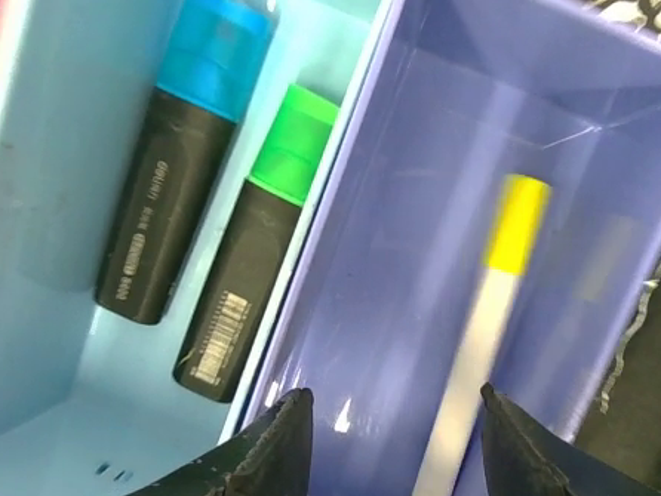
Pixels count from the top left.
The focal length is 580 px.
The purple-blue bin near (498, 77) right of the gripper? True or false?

true

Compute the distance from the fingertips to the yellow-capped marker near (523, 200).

8.2 cm

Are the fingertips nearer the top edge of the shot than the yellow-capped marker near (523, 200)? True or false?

false

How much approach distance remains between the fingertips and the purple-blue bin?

9.8 cm

